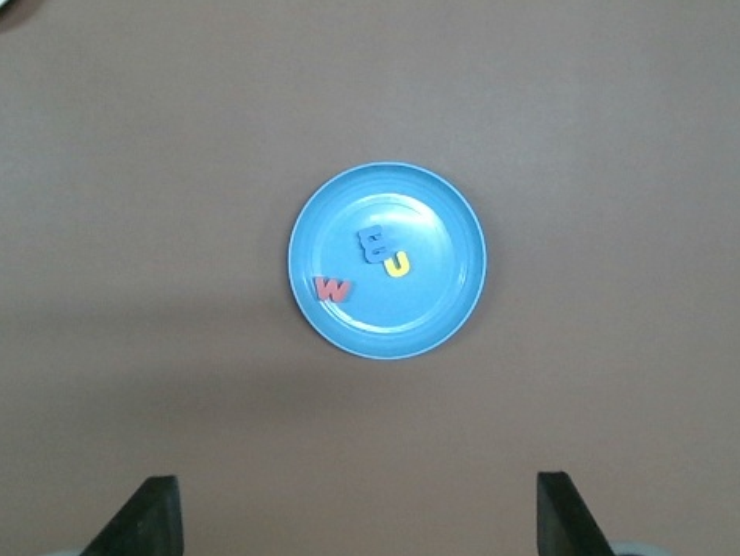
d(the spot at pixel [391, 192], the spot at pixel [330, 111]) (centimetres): 10.3
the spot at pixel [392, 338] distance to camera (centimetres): 62.2
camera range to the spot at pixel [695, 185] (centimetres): 61.6
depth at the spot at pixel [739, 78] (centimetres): 60.4
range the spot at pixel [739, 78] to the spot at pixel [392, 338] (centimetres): 45.2
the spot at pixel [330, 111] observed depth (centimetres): 61.1
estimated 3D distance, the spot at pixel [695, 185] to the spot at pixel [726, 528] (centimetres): 38.3
